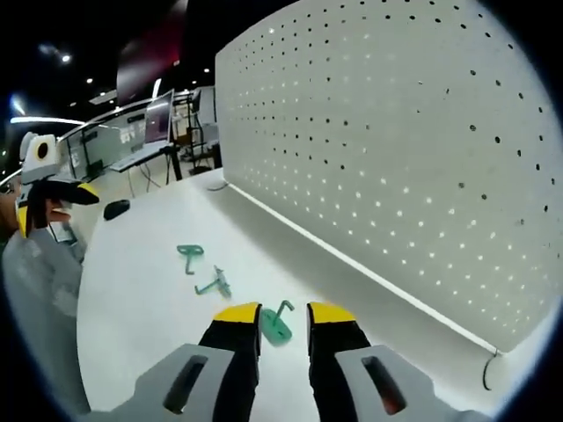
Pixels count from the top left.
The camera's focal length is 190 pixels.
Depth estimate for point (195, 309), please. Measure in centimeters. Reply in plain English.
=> In camera coordinates, point (195, 309) has a depth of 17.9 cm.
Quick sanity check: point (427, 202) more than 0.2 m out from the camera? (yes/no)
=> no
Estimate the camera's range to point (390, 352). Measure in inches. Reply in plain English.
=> The estimated depth of point (390, 352) from the camera is 2.0 in.
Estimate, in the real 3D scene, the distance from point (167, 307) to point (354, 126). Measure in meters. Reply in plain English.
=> A string stretched from point (167, 307) to point (354, 126) would measure 0.296 m.
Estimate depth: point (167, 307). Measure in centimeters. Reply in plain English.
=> In this image, the depth of point (167, 307) is roughly 17.5 cm.
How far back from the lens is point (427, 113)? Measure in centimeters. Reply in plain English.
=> Relative to the camera, point (427, 113) sits at a depth of 10.2 cm.
